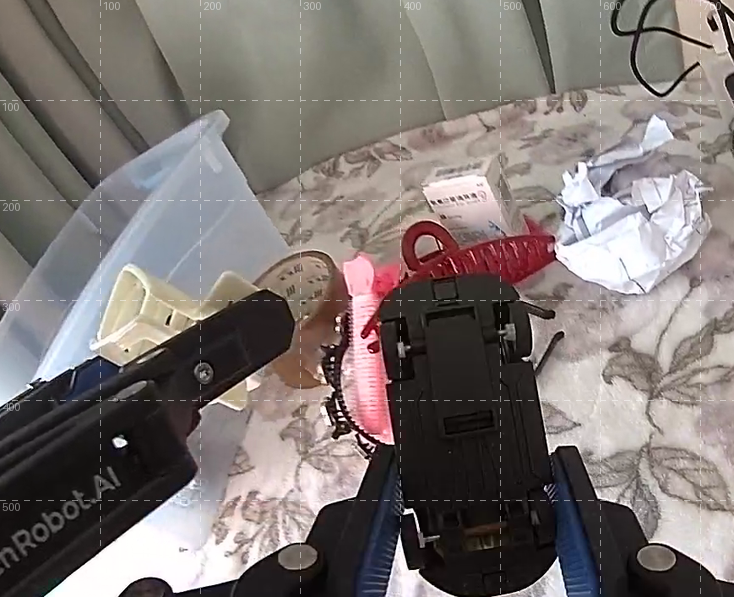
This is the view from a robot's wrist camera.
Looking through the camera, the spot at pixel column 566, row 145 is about 40.2 cm away.
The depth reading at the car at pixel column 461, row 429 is 10.6 cm.
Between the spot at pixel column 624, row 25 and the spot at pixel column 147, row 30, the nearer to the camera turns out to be the spot at pixel column 624, row 25.
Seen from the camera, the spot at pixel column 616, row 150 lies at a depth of 25.1 cm.
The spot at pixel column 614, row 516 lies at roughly 7.9 cm from the camera.
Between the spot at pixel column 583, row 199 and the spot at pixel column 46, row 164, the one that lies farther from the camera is the spot at pixel column 46, row 164.
